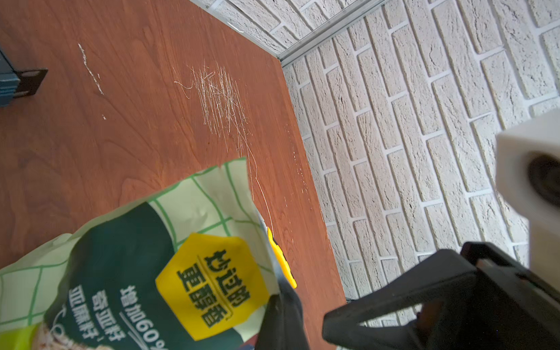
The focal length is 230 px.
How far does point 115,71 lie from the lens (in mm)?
304

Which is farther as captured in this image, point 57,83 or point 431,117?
point 431,117

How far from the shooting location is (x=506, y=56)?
0.505 m

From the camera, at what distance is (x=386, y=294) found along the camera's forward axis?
12.1 cm

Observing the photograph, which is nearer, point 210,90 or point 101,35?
point 101,35

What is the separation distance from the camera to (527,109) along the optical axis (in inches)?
19.47

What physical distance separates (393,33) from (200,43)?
51.1cm

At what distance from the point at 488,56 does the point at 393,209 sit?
1.341 ft

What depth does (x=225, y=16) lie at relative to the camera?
22.25 inches

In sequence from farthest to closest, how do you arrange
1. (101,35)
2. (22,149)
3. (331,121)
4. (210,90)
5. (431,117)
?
(331,121), (431,117), (210,90), (101,35), (22,149)

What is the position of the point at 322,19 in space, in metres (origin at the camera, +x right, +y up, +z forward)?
(0.128, 0.440, 0.681)

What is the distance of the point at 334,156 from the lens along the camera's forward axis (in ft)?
2.402

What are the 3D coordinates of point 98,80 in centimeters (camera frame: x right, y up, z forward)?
(-22.4, 10.9, 28.3)

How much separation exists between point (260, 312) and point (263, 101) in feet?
1.883

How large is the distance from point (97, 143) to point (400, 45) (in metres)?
0.705

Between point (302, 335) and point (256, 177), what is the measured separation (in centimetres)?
43.4

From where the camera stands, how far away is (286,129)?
0.703 metres

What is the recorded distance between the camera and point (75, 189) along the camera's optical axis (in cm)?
23.6

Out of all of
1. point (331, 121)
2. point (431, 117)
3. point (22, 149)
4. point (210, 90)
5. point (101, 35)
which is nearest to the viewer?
point (22, 149)

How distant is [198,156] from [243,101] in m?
0.214

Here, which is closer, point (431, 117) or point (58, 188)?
point (58, 188)

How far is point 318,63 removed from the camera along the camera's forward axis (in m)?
0.735

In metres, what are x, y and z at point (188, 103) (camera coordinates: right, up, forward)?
(-0.158, 0.116, 0.395)
